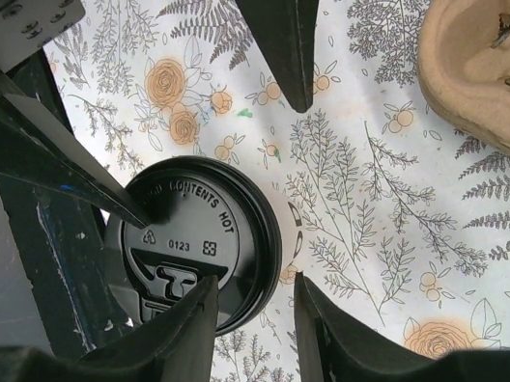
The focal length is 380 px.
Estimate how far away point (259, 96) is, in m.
0.28
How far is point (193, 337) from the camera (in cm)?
9.6
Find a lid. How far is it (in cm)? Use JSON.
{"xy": [214, 226], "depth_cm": 16.6}
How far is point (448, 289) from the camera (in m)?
0.24
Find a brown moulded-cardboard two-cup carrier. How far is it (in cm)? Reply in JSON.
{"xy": [494, 57], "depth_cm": 19.8}
